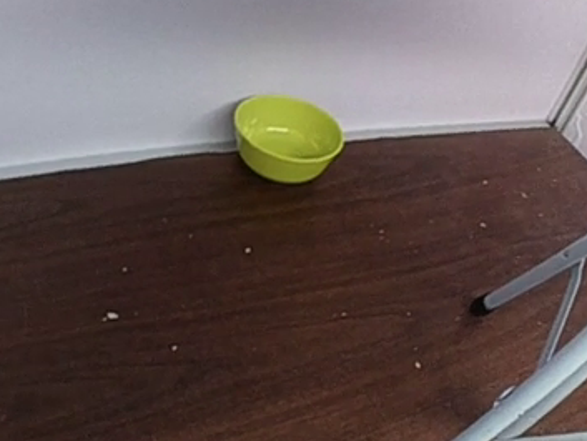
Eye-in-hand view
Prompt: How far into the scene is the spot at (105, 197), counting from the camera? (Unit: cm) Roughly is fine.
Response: Around 50 centimeters.

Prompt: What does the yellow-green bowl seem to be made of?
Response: Shiny plastic

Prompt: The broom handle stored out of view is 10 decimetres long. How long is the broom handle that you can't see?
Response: The broom handle is 10 decimetres long.

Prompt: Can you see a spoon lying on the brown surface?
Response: No, there is no spoon on the brown surface.

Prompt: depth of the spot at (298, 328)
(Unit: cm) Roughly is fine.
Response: Roughly 45 centimeters.

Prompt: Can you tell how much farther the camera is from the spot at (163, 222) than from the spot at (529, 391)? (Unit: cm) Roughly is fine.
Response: by 24 centimeters

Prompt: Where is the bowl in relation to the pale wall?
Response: The bowl is right next to the wall, leaning against it.

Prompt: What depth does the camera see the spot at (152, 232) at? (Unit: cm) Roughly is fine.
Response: Somewhere near 48 centimeters.

